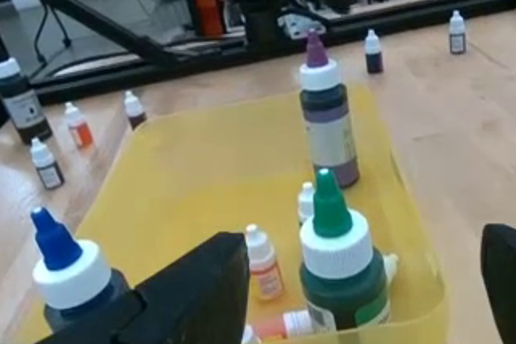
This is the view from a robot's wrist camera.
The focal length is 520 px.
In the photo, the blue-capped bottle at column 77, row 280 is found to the left of the gripper.
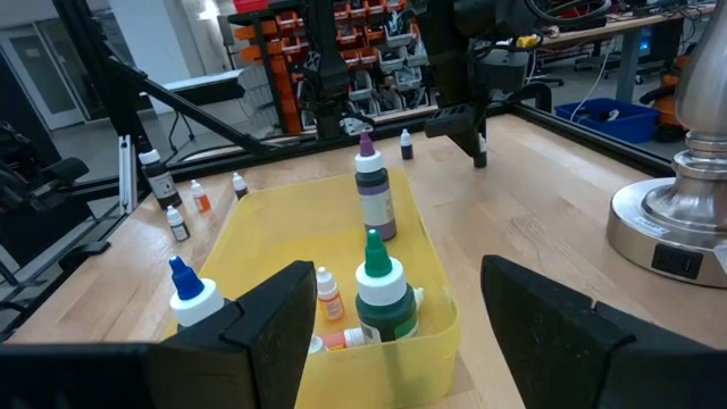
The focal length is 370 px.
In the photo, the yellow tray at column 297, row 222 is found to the left of the gripper.
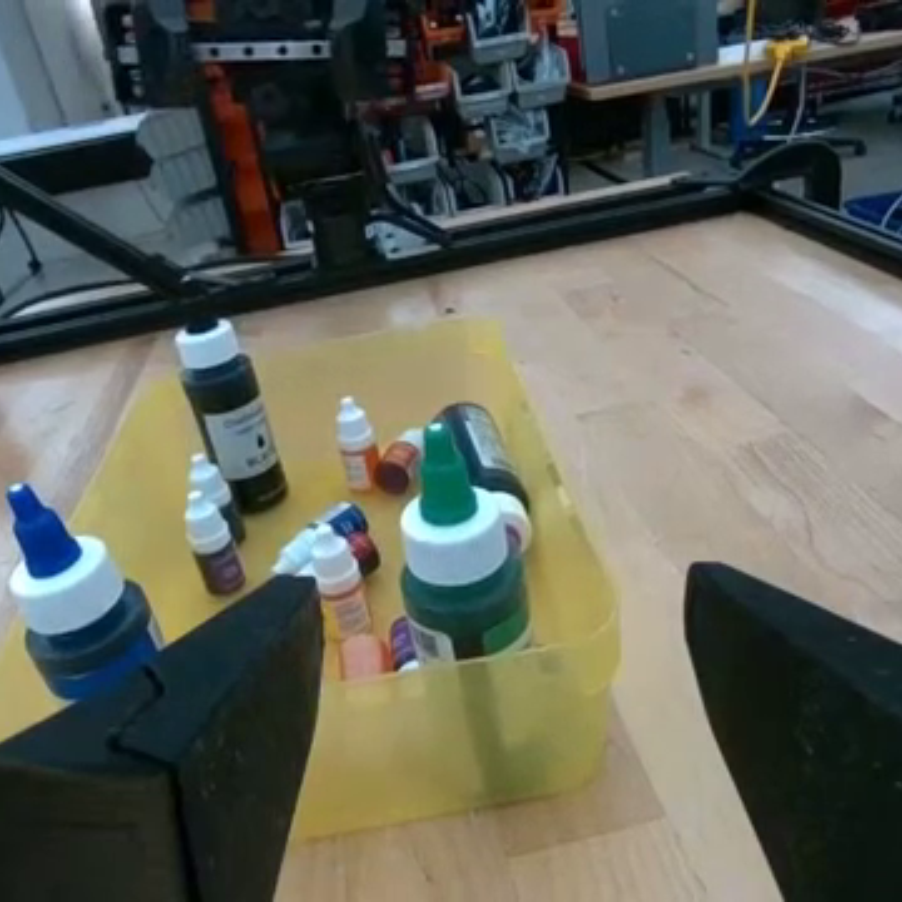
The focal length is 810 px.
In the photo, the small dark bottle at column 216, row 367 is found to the left of the gripper.
